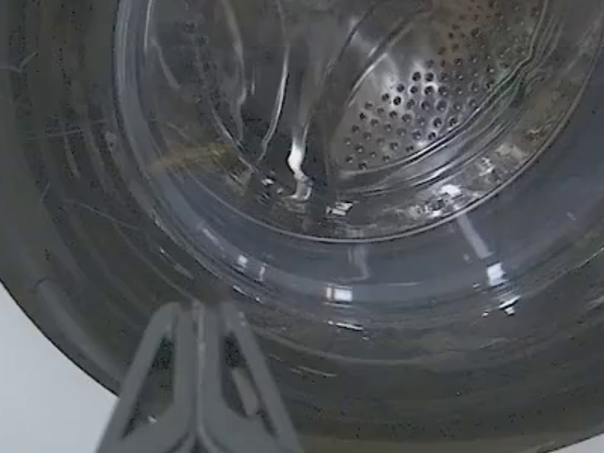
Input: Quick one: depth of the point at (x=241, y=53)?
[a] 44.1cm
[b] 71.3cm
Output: [a]
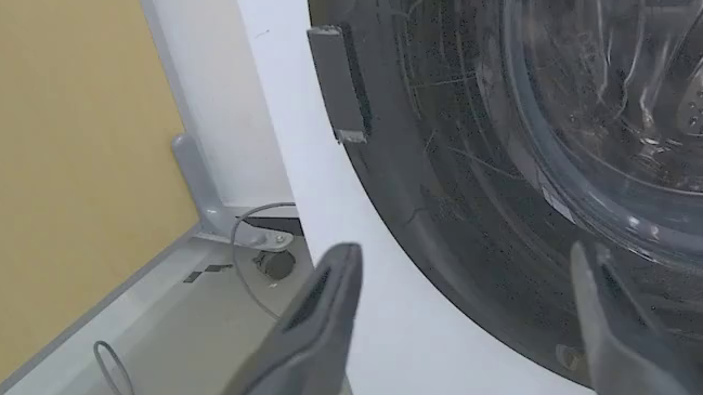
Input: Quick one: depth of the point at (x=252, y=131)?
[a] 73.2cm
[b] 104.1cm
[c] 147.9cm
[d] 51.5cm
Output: [b]
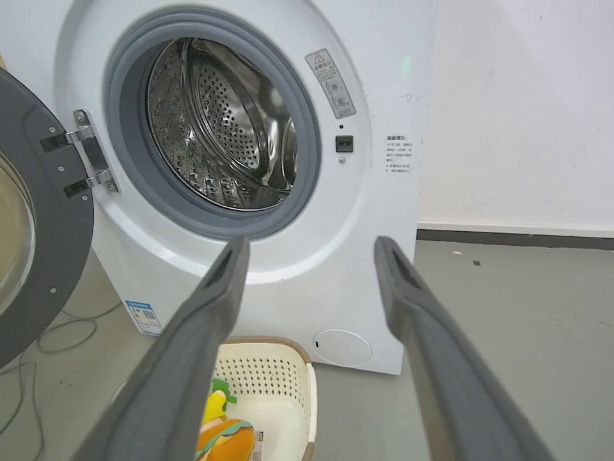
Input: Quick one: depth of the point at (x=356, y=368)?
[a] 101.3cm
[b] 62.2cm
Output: [b]
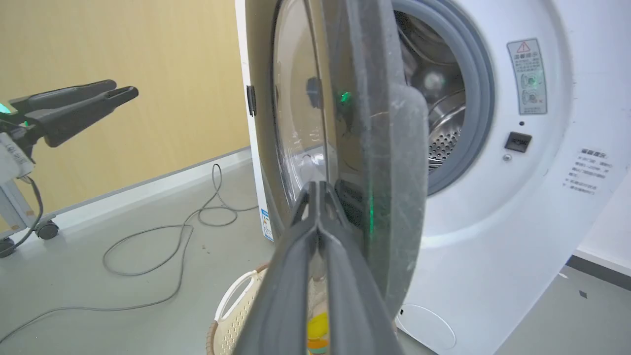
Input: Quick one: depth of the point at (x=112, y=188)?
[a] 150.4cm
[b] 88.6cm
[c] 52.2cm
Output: [b]
